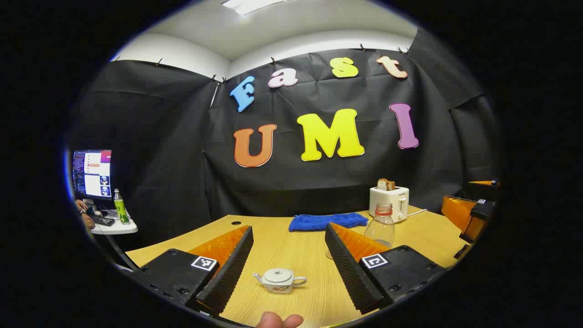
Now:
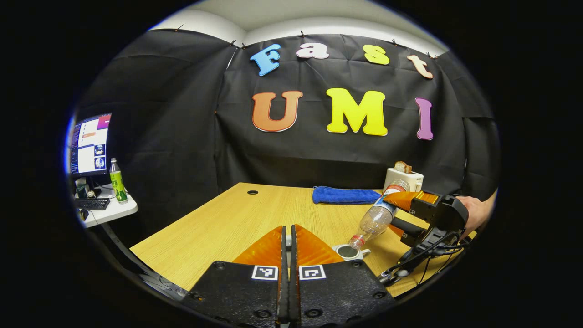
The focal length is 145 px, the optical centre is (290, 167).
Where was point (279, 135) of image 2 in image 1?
[259, 170]
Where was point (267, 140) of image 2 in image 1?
[248, 175]
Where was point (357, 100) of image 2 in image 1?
[328, 123]
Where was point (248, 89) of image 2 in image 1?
[229, 126]
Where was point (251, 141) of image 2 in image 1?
[234, 177]
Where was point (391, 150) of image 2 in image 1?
[371, 168]
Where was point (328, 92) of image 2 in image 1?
[298, 120]
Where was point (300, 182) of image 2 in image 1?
[284, 213]
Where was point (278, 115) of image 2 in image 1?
[256, 151]
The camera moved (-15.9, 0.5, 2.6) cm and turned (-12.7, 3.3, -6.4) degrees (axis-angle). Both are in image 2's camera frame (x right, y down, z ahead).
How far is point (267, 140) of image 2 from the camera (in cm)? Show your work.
Same point in image 1: (248, 175)
Lens distortion: small
Corrected for the turn = (248, 175) rotated by (12.7, -3.3, 6.4) degrees = (239, 137)
Disparity in x = 239 − 267 = -28 px
Pixels from centre = 239 − 290 = -51 px
Depth = (focal length × move right − pixels from centre × move ahead) / disparity = (145 × (-15.9) − (-51) × 2.6) / (-28) = (-2305.5 − (-132.6)) / (-28) = -2172.9 / (-28) = 77.6 cm
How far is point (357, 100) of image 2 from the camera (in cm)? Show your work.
Same point in image 1: (328, 123)
Lens distortion: too large to triangulate
Estimated depth ≈ 64.7 cm
